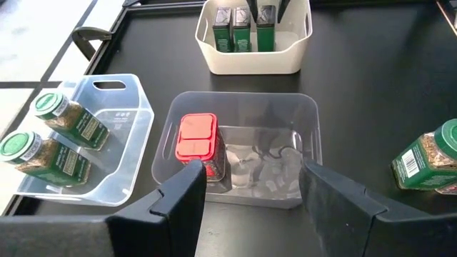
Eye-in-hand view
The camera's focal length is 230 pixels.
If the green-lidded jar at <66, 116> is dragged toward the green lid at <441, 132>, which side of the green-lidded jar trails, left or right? Left.
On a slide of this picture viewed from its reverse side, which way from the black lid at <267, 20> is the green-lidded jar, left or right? Right.
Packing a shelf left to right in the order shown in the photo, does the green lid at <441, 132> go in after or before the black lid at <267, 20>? After.
